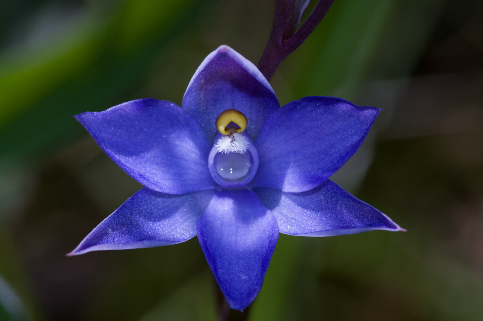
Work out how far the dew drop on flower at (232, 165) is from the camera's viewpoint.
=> about 6.8 cm
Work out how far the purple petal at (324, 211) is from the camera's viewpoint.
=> about 6.3 cm
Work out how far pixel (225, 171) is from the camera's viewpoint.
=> about 6.8 cm
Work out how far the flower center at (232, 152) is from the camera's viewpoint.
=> about 6.8 cm
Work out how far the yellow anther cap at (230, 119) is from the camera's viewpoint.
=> about 6.5 cm
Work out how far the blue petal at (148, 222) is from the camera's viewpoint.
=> about 6.2 cm
